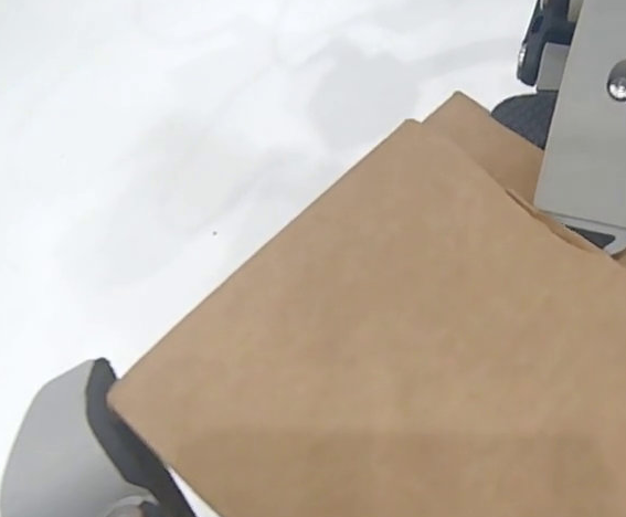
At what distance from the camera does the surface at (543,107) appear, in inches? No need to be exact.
5 in
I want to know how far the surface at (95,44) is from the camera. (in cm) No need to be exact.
29 cm
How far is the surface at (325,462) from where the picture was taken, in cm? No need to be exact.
8 cm
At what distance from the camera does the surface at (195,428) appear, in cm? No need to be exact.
9 cm
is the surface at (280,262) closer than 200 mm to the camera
yes
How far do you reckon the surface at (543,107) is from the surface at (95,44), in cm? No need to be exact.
23 cm
